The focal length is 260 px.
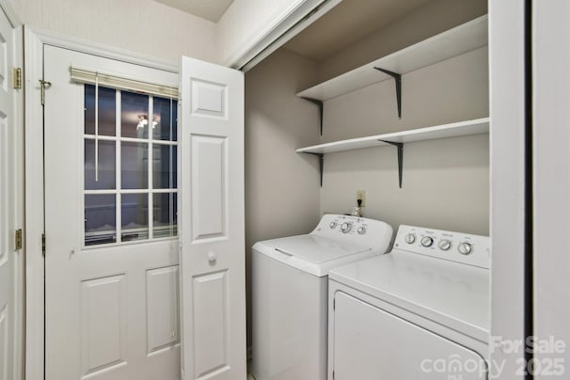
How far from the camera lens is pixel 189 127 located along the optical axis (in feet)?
4.98

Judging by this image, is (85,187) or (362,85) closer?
(85,187)

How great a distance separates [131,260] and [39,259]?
16.7 inches

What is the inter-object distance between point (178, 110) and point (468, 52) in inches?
69.1

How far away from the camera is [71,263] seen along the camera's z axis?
58.1 inches

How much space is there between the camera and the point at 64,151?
1445mm

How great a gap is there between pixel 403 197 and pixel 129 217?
70.8 inches

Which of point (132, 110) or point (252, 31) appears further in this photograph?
point (132, 110)

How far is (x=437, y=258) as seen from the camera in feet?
4.48

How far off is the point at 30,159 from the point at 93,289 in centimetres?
78

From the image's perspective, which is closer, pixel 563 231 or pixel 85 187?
pixel 563 231

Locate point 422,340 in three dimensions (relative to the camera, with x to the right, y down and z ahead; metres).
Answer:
(0.48, 0.52, 0.91)

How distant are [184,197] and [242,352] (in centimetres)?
109

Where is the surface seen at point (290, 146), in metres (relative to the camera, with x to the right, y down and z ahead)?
(0.04, -0.38, 2.27)

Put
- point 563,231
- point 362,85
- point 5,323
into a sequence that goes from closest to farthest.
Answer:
point 563,231, point 5,323, point 362,85

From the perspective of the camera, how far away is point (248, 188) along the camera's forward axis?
204 cm

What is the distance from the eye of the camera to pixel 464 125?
1.25m

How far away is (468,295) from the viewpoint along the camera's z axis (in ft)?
3.22

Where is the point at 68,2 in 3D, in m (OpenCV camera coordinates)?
(-1.18, -1.02, 1.43)

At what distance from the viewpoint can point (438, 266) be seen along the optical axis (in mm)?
1305

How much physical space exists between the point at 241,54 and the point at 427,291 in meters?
1.52

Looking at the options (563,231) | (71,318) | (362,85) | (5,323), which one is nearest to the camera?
(563,231)

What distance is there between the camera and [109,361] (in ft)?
5.19
